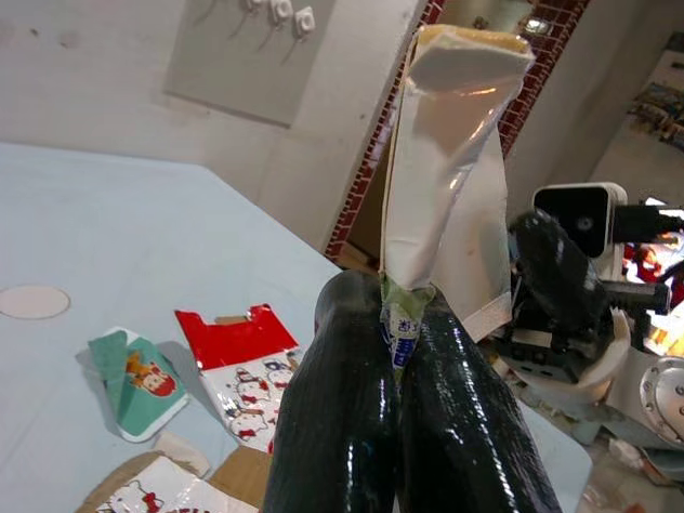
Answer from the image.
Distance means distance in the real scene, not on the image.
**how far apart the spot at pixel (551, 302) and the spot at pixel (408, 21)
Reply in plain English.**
The spot at pixel (551, 302) and the spot at pixel (408, 21) sit about 105.4cm from each other.

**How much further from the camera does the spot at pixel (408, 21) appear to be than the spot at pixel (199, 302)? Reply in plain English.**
The distance from the camera to the spot at pixel (408, 21) exceeds that to the spot at pixel (199, 302) by 62.4cm.

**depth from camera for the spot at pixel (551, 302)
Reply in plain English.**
Looking through the camera, the spot at pixel (551, 302) is about 19.1cm away.

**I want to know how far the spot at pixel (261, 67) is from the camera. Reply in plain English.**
The spot at pixel (261, 67) is at a depth of 86.3cm.

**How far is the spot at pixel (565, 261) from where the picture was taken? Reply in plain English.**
The distance from the camera to the spot at pixel (565, 261) comes out to 17.6cm.

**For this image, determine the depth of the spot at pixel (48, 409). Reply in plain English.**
The distance from the camera to the spot at pixel (48, 409) comes out to 26.7cm.

